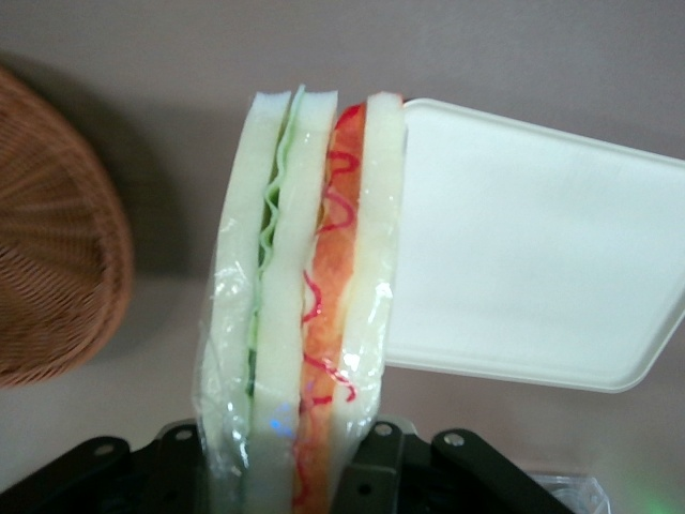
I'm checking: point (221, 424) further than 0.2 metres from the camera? no
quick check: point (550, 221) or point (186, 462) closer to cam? point (186, 462)
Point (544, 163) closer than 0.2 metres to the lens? no
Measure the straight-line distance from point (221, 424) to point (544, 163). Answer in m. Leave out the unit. 0.362
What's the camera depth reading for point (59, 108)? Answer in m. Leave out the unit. 0.328
